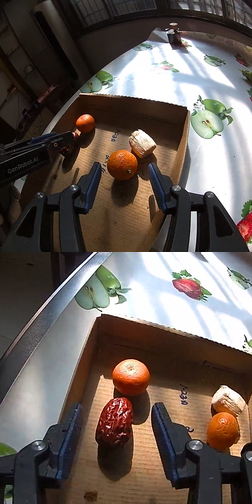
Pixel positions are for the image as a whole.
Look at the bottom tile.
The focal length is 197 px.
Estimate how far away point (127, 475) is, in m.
0.140
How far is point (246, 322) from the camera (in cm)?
28.5
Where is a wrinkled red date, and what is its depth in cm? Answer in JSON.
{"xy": [114, 422], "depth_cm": 14.2}
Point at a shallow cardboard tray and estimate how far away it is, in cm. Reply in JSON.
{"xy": [169, 333], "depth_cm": 18.8}
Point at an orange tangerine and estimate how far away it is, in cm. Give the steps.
Pixel: (130, 376)
Opposite edges: (125, 360), (137, 395)
Span in the image = √((137 - 125)² + (395 - 360)²) = 37 px
Real span ≈ 3.3 cm
Distance from the camera = focal length · real span / span in the image = 197 · 3.3 / 37 = 17.6 cm
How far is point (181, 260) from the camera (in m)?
0.368
